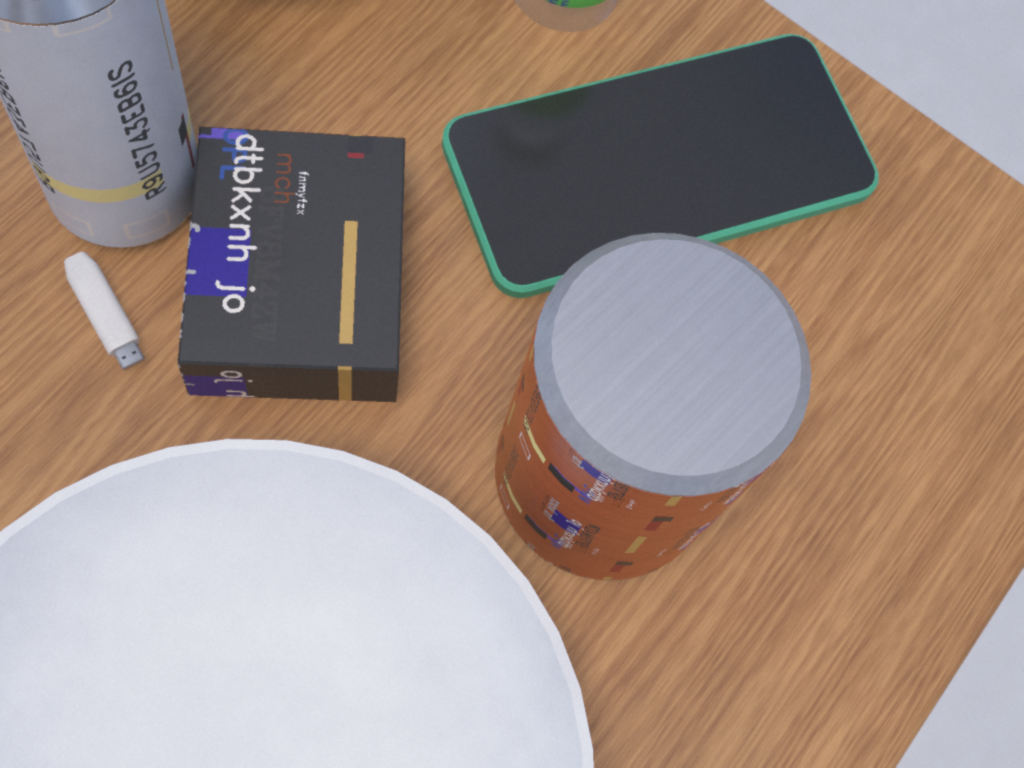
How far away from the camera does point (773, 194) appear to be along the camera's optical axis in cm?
47.5

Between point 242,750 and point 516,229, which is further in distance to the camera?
point 516,229

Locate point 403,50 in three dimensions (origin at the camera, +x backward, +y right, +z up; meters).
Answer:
(-0.489, -0.041, 0.126)

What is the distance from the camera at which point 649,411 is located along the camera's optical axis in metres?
0.329

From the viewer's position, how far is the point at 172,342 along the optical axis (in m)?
0.438

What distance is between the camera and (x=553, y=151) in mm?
471

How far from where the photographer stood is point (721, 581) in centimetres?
43.0

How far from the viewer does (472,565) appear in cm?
38.4

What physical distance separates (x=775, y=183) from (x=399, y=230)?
0.474 feet

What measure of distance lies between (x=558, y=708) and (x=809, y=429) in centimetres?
14.5

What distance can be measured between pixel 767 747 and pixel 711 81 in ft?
0.795

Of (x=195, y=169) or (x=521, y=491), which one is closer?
(x=521, y=491)

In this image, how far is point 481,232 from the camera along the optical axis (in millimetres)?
457

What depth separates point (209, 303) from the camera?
1.350ft

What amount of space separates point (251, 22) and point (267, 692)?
247 millimetres

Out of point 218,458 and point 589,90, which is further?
point 589,90

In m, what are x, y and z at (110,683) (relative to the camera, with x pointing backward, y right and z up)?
(-0.391, -0.121, -0.090)

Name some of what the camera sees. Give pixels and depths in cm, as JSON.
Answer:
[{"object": "box", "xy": [294, 266], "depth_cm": 41.9}, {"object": "plug", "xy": [103, 310], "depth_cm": 43.2}]
